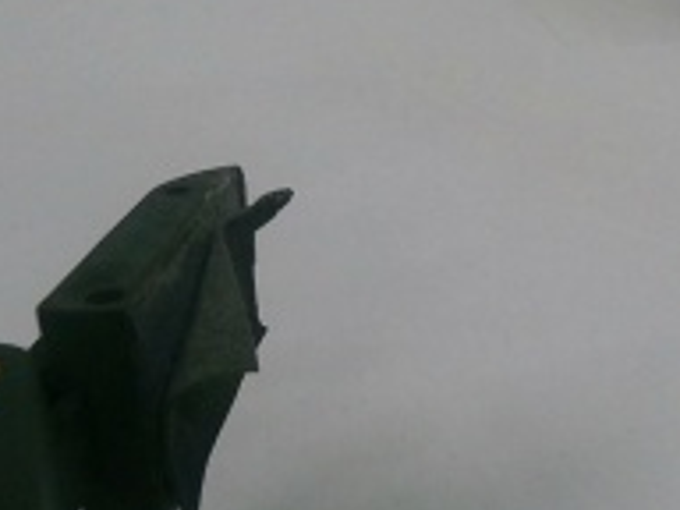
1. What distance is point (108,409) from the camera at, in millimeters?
80
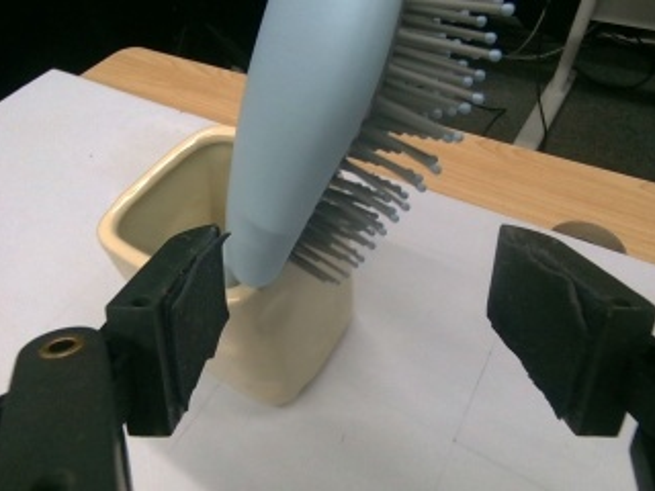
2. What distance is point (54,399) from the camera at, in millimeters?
55
